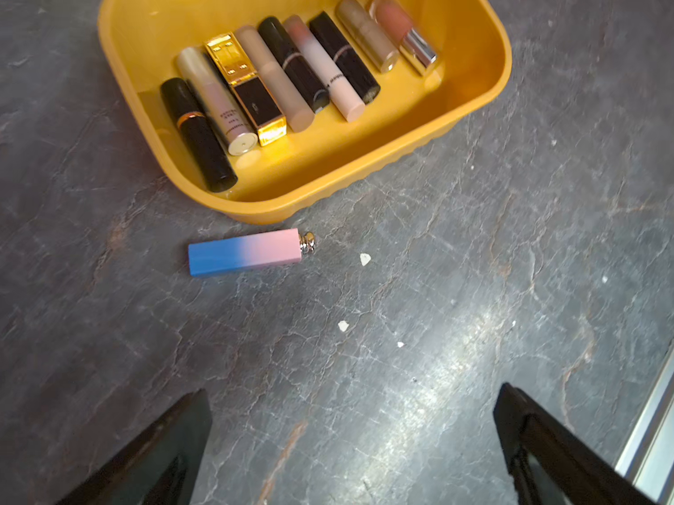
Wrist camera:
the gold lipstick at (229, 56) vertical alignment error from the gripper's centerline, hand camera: Up: 4 in.
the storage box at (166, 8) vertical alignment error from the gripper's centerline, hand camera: Up: 5 in.
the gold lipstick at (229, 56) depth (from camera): 9 in.
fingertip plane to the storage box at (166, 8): 7 in.
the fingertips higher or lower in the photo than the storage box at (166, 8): Lower.
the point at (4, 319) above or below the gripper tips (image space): Above.
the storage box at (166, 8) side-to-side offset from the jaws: Left: 5 in.
